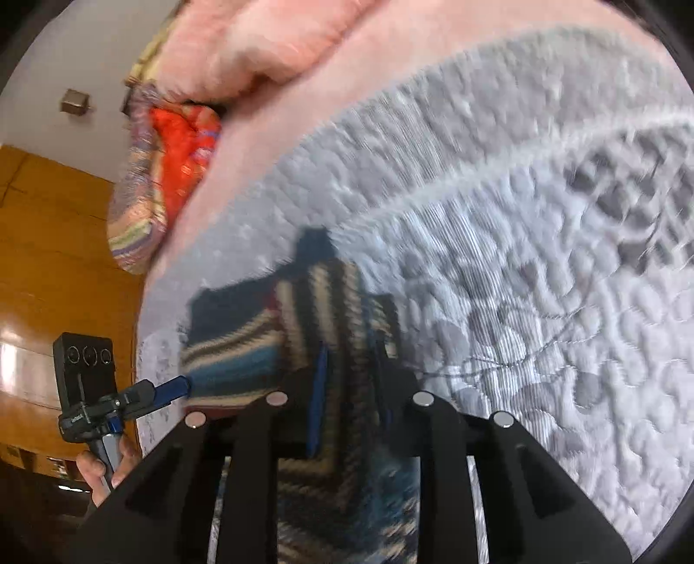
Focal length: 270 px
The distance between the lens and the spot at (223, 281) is 32.7 cm.
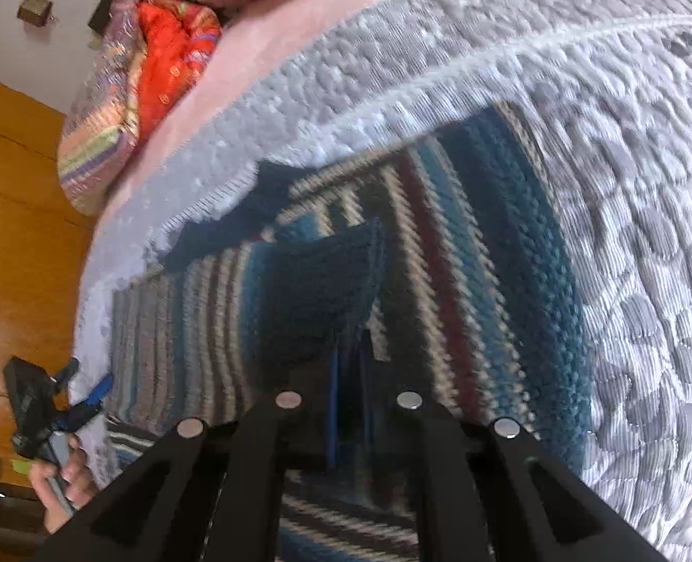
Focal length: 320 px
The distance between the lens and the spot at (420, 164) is 13.7 cm.
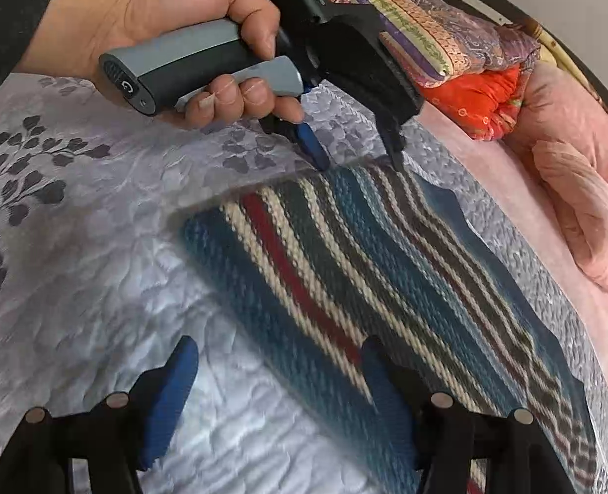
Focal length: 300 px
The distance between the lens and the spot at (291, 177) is 24.4 cm.
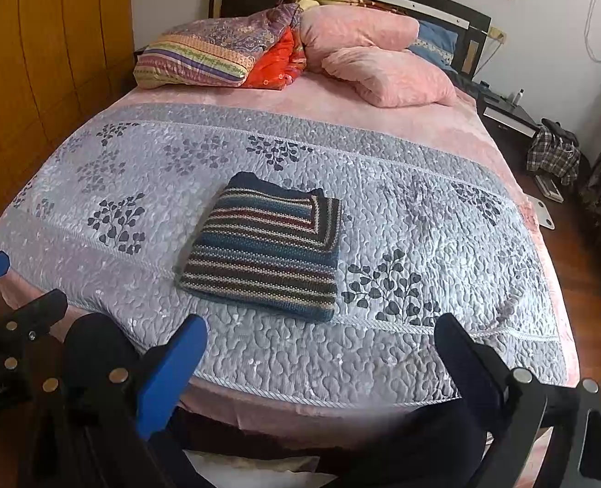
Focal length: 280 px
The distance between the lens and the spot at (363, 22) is 92.6 cm.
